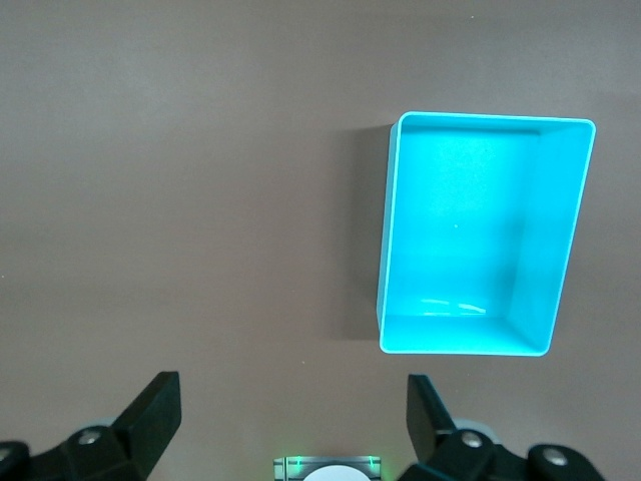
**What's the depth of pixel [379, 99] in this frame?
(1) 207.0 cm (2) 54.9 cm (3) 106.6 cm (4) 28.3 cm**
2

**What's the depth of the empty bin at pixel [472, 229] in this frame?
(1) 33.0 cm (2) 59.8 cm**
2

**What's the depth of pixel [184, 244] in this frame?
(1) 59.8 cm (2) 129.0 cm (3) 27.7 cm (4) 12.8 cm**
1

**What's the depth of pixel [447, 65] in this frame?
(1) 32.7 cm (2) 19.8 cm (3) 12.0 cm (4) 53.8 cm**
4

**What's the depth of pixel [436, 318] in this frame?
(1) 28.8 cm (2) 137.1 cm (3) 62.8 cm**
3

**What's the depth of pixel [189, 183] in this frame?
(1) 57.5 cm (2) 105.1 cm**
1

